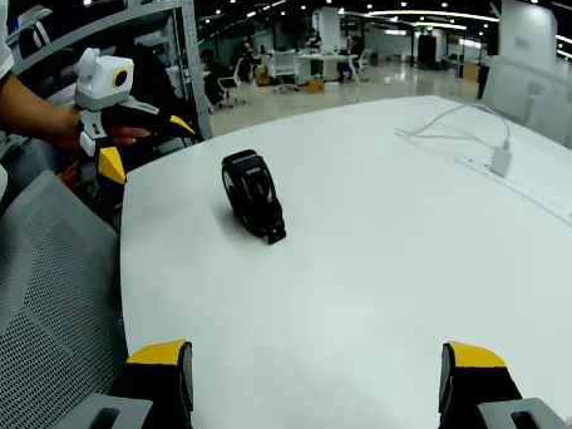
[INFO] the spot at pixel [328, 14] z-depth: 430.8 cm.
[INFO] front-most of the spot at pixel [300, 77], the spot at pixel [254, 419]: The spot at pixel [254, 419].
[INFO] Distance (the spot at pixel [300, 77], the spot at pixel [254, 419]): 469.7 cm.
